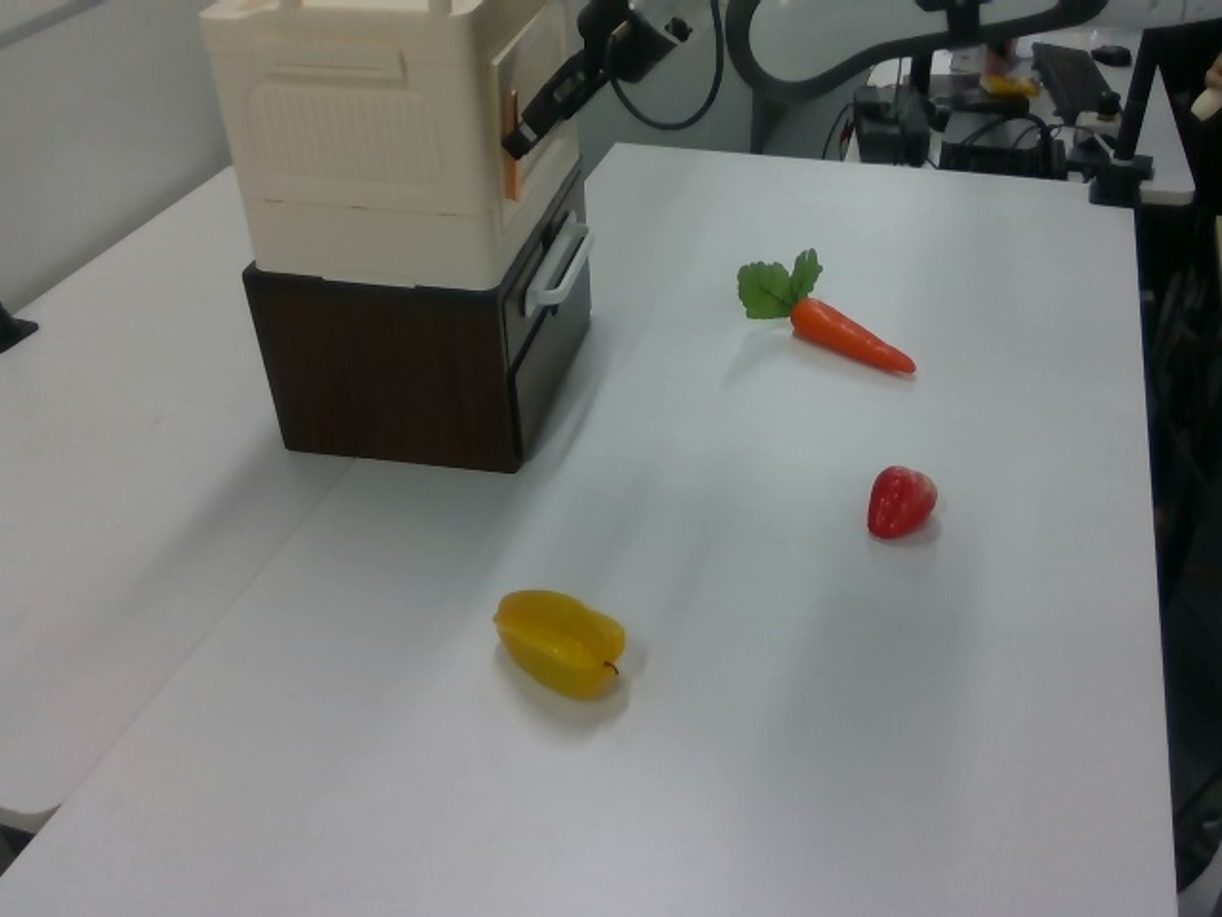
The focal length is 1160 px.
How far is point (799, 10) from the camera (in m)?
0.806
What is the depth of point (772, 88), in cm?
85.2
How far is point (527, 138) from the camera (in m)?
1.032
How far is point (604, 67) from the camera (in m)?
0.961
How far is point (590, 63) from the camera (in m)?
0.962
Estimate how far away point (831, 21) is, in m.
0.807
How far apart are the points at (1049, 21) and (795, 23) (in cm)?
17.2
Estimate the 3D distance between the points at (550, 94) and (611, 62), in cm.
5.7
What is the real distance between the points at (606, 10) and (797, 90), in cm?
19.5
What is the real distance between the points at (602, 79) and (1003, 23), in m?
0.351
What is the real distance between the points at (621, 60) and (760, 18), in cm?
17.1
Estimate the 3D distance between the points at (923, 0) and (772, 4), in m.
0.102
